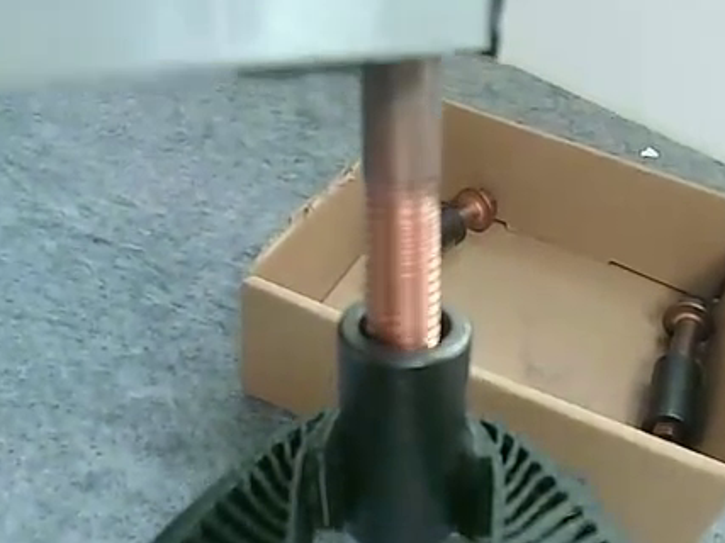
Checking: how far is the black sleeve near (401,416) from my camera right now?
Close to 10.3 cm.
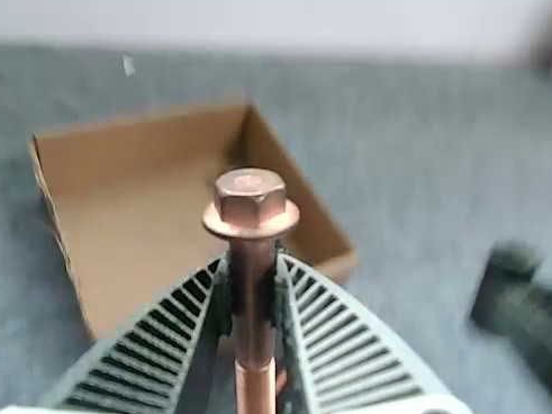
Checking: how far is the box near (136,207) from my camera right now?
Close to 34.9 cm.
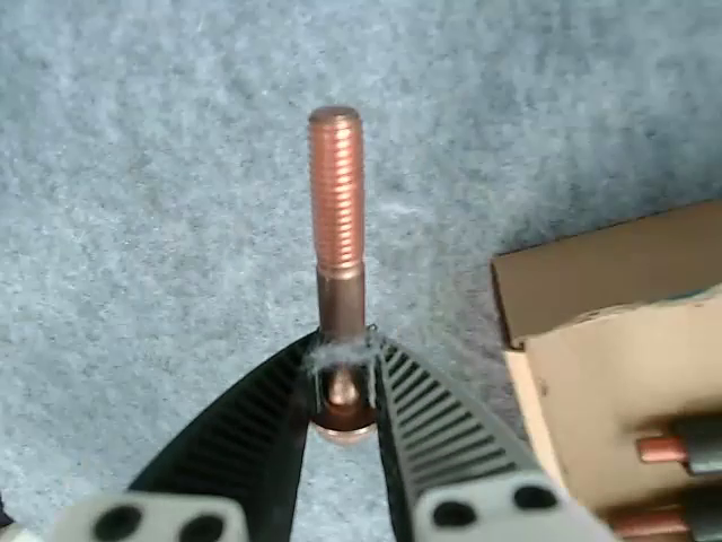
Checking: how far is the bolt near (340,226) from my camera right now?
Close to 10.1 cm.
